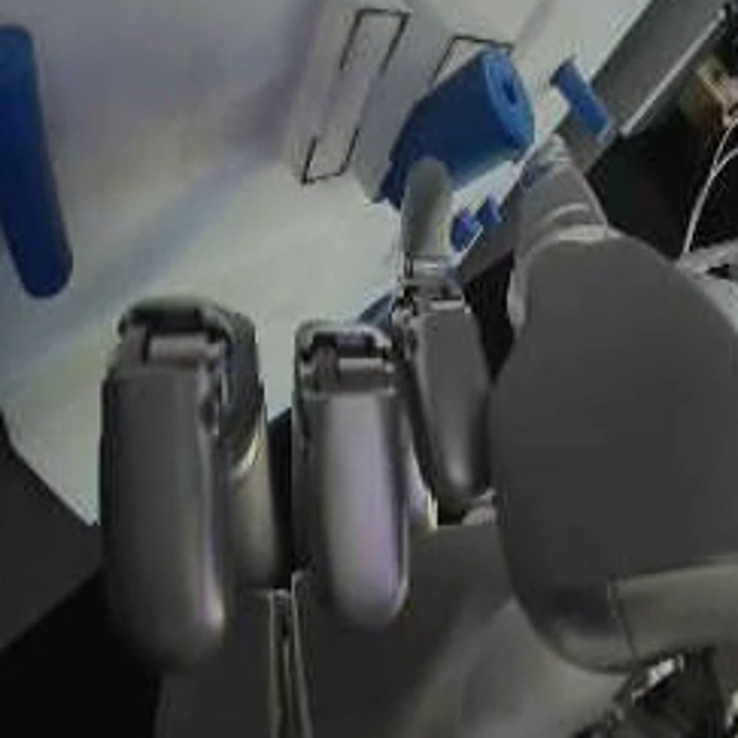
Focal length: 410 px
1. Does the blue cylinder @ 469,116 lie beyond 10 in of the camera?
no
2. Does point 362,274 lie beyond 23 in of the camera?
no
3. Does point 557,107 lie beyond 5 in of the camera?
yes
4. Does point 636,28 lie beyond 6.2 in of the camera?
yes
